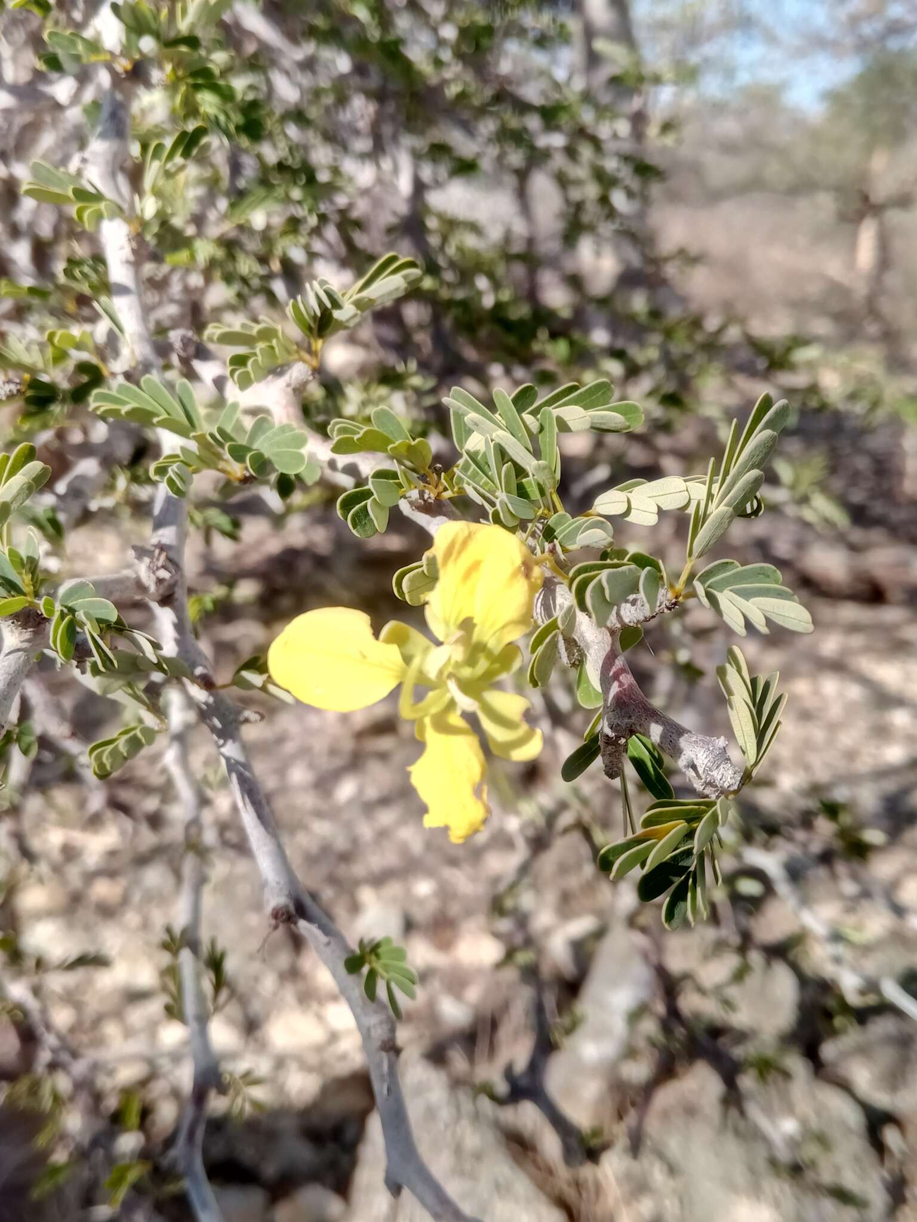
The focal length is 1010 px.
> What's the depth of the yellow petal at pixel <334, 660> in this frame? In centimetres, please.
About 14.7 centimeters.
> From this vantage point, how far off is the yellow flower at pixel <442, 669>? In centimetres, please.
14.7 centimeters from the camera.
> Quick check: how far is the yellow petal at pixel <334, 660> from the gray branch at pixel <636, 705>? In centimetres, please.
My estimate is 4.4 centimeters.
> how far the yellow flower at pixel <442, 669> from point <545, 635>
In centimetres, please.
Approximately 1.6 centimeters.
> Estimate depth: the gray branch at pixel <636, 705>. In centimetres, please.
13.4 centimeters from the camera.
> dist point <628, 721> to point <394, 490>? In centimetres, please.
Straight line: 5.4 centimeters.
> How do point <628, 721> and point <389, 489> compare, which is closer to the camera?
Point <628, 721>, I think.
